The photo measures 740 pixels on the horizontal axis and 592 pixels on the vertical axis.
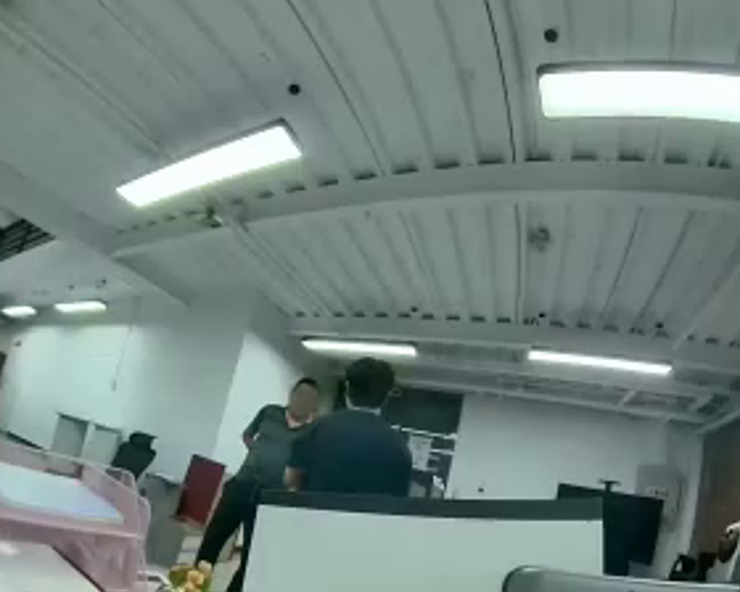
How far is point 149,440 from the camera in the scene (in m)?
3.058

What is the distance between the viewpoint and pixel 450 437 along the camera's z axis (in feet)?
15.403

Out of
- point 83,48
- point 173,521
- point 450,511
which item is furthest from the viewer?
point 173,521

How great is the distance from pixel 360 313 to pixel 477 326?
44.80 inches

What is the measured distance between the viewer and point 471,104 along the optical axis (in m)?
1.992

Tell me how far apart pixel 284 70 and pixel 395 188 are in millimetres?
878

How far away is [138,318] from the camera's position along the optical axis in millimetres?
4259

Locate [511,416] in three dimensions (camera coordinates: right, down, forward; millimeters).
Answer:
(1679, 1297, 4708)

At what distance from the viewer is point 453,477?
4.474 meters

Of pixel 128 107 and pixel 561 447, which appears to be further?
pixel 561 447

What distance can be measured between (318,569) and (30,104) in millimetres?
2923

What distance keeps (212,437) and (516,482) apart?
3372 millimetres

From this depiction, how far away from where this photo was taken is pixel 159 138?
2.255 metres

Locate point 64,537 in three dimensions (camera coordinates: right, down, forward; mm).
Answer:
(-420, 343, 383)

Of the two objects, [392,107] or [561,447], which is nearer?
[392,107]

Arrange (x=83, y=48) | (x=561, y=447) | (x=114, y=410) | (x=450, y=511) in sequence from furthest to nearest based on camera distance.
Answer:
1. (x=561, y=447)
2. (x=114, y=410)
3. (x=83, y=48)
4. (x=450, y=511)

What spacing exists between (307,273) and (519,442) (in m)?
3.029

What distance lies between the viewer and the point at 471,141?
216.9 centimetres

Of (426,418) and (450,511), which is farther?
(426,418)

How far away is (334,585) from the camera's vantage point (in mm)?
191

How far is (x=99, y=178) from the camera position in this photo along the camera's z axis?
2559 millimetres

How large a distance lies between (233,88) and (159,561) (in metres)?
3.472

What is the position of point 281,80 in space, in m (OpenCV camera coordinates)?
(-0.358, -1.064, 1.919)
